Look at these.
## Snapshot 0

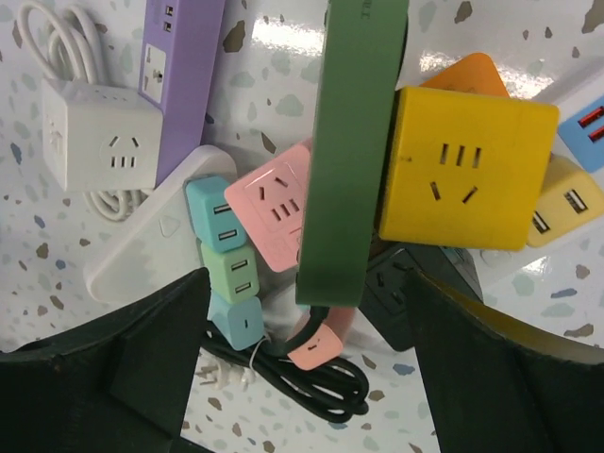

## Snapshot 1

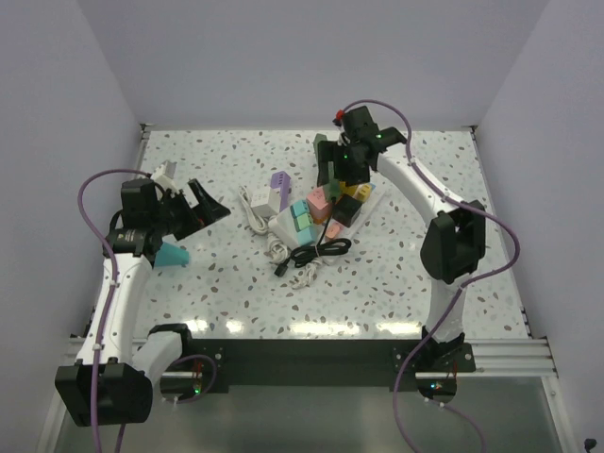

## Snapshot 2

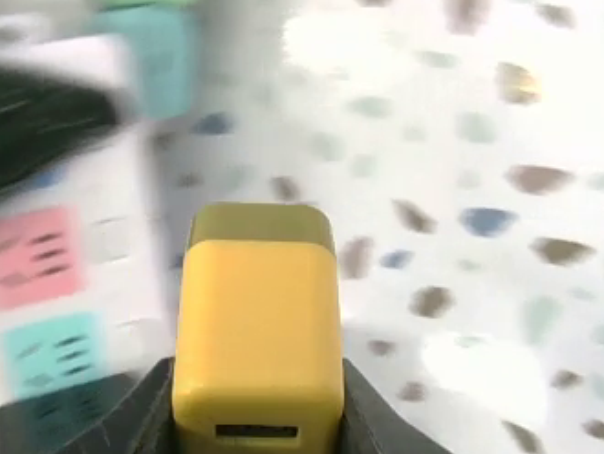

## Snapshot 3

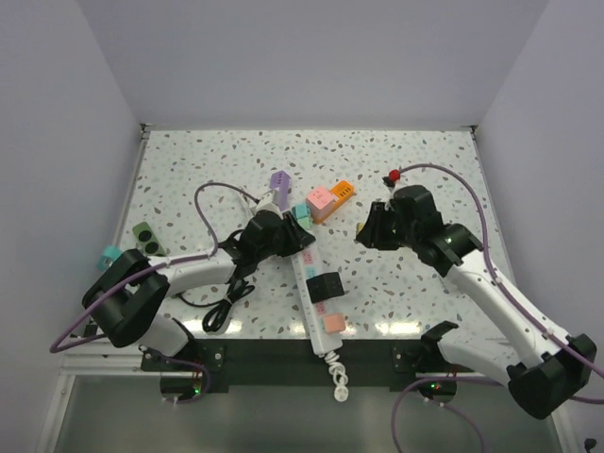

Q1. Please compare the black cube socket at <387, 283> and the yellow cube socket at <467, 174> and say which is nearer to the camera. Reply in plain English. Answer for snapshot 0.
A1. Of the black cube socket at <387, 283> and the yellow cube socket at <467, 174>, the one in front from the camera's view is the yellow cube socket.

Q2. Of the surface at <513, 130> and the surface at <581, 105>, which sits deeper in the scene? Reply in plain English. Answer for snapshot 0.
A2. For the surface at <513, 130> versus the surface at <581, 105>, the deeper object is the surface at <581, 105>.

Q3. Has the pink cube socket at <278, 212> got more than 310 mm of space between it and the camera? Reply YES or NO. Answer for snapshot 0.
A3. NO

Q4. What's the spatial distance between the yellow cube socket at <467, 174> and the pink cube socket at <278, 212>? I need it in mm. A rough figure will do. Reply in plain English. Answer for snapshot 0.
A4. The straight-line distance between the yellow cube socket at <467, 174> and the pink cube socket at <278, 212> is 102 mm.

